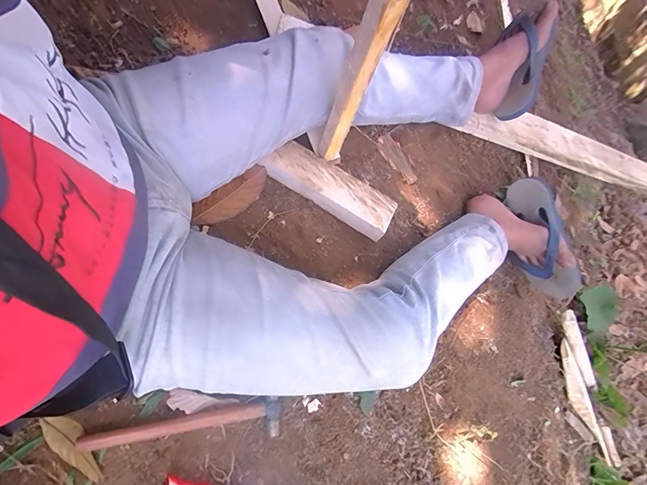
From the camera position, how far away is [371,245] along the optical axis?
62.6cm

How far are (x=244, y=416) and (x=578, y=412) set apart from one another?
1347 millimetres

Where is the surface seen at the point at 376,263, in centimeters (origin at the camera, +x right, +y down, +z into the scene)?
(8.8, 3.6, 62.7)

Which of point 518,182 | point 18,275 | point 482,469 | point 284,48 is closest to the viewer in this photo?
point 18,275

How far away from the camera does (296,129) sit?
511 millimetres

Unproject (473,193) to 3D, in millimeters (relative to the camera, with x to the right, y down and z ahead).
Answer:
(311, -101, 783)

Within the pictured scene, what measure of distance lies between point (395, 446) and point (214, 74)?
594mm

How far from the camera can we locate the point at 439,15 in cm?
87.3

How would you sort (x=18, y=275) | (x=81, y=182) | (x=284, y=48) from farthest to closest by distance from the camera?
(x=284, y=48) → (x=81, y=182) → (x=18, y=275)

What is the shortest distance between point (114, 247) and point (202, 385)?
0.178 metres

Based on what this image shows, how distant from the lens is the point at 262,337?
0.385 m

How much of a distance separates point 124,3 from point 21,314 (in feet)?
1.995

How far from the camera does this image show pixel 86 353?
11.92 inches

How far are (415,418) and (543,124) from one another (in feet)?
2.413

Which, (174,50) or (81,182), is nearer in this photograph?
(81,182)

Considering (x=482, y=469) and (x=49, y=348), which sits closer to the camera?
(x=49, y=348)

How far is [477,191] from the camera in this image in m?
0.782

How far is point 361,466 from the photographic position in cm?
54.7

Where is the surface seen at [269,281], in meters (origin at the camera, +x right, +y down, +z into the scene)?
(-0.064, 0.046, 0.423)

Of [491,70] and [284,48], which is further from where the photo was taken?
[491,70]

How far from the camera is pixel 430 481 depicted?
23.61 inches

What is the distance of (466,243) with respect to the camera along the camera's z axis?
63.3cm

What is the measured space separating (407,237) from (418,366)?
272 millimetres
